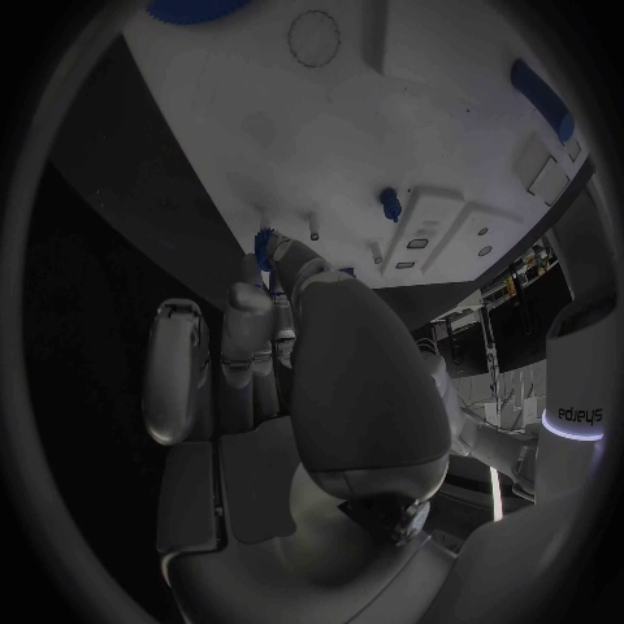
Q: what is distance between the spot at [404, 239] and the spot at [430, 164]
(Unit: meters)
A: 0.070 meters
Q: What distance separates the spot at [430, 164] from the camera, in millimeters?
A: 90 millimeters
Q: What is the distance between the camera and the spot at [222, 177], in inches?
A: 3.8 inches
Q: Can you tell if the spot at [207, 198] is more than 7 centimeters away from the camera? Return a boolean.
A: true
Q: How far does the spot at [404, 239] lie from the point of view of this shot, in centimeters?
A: 15.4 centimeters
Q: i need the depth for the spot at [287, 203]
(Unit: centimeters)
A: 12.5 centimeters
